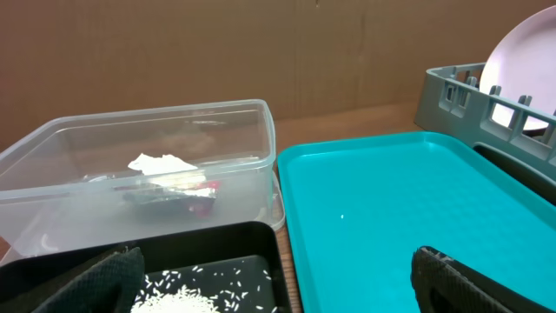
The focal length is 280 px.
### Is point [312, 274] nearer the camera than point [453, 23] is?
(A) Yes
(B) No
(A) Yes

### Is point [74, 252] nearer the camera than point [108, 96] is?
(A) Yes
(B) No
(A) Yes

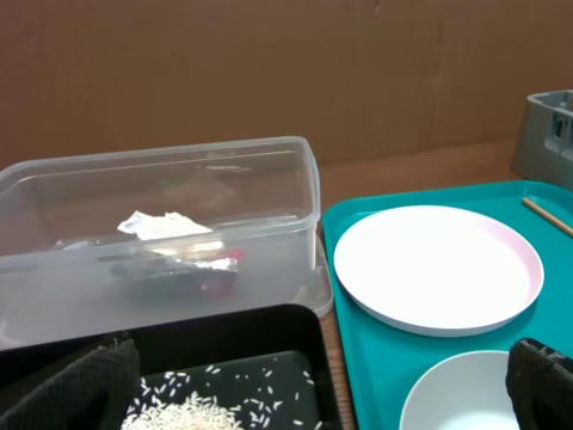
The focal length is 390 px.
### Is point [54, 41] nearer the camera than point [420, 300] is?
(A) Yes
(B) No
(B) No

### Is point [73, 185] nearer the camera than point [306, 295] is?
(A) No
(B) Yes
(A) No

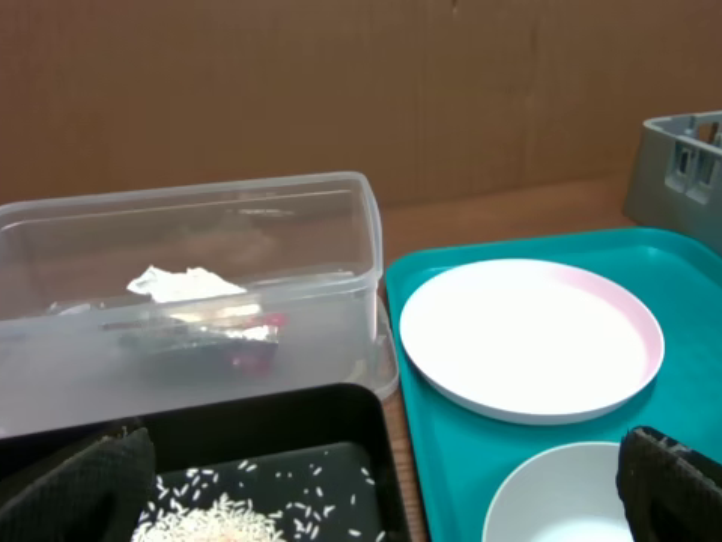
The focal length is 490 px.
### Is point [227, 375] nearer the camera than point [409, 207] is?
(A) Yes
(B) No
(A) Yes

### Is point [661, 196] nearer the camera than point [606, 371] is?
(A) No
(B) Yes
(A) No

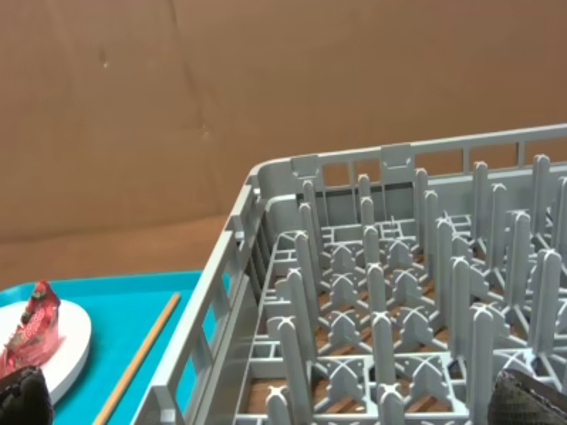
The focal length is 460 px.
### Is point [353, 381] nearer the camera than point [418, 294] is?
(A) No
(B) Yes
(B) Yes

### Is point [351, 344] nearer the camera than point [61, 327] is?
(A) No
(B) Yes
(B) Yes

